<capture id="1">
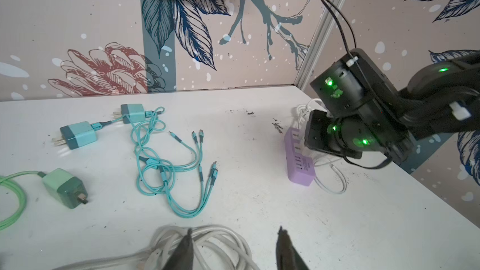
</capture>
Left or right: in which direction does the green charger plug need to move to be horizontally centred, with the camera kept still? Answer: right
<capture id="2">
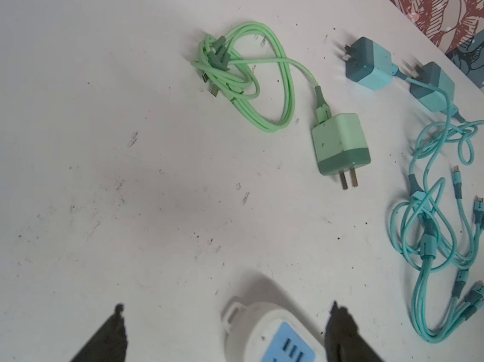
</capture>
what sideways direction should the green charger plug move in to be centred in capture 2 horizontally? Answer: left
